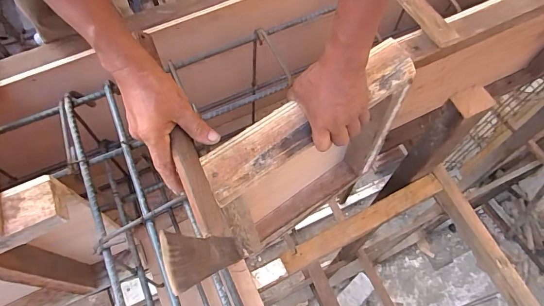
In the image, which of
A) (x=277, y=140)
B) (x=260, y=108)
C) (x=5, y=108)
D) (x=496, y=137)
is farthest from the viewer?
(x=496, y=137)

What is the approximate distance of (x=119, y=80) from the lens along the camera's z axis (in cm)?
42.1

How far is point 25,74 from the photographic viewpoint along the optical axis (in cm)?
60.2

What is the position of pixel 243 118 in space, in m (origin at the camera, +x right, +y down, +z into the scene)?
(-0.074, -0.089, 0.943)

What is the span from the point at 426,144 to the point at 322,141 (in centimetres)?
36.8

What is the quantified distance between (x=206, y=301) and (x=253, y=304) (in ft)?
0.326

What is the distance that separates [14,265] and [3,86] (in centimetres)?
28.8

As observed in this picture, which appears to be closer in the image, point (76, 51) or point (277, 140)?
point (277, 140)

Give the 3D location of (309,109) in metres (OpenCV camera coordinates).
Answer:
(0.053, -0.061, 0.509)

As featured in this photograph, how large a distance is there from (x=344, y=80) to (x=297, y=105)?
3.41 inches

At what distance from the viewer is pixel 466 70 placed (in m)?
0.859

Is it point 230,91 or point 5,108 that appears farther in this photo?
point 230,91

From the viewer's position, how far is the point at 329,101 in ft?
1.601

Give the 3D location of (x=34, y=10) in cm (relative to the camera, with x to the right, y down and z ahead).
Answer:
(-35.5, -21.2, 54.3)

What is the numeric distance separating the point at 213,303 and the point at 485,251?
0.652m

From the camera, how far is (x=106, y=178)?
724mm

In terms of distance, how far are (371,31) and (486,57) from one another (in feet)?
1.889

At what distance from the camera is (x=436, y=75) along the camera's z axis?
851mm

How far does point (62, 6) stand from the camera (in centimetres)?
38.2

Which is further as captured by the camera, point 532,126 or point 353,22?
point 532,126

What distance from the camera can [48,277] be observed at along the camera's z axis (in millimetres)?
632

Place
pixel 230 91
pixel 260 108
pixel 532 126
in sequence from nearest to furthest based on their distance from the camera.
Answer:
pixel 230 91
pixel 260 108
pixel 532 126

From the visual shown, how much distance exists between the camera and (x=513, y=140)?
1355mm
